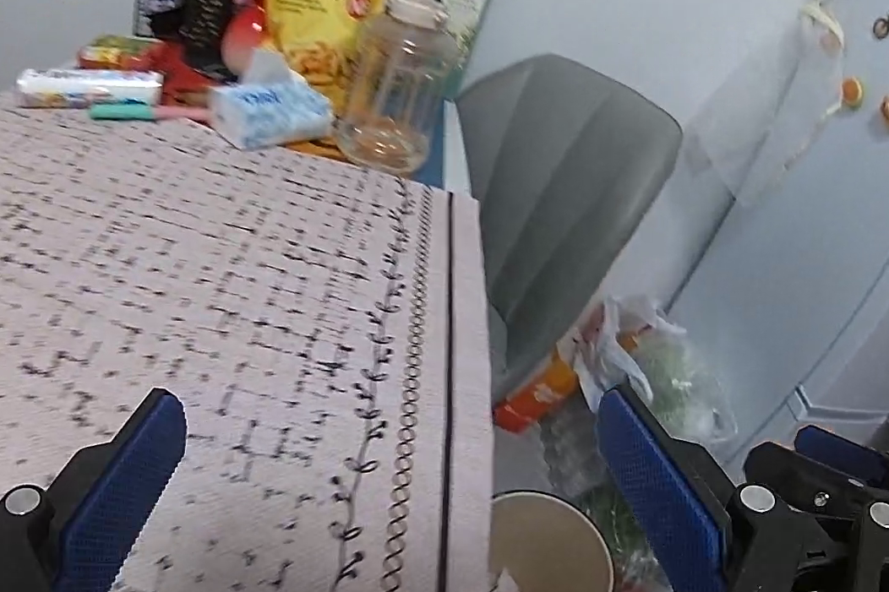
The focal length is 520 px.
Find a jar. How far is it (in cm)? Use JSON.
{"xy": [405, 51], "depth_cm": 56.1}
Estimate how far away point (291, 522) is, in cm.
25.6
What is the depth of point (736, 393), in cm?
91.1
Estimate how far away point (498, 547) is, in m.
0.717
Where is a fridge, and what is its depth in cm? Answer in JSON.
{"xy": [827, 290], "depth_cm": 71.9}
